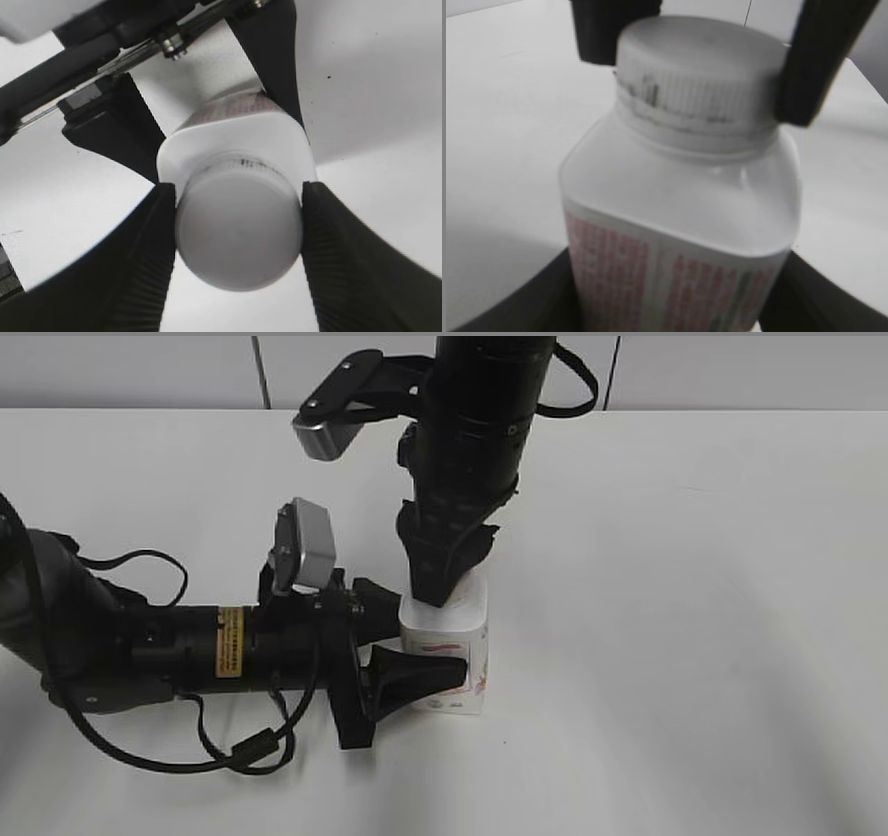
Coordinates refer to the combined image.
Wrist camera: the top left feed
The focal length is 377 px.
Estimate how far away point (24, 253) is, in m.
0.247
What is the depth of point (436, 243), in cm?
22.6
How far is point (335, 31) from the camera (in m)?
0.200
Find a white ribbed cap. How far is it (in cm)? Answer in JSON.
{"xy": [237, 228], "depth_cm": 10.1}
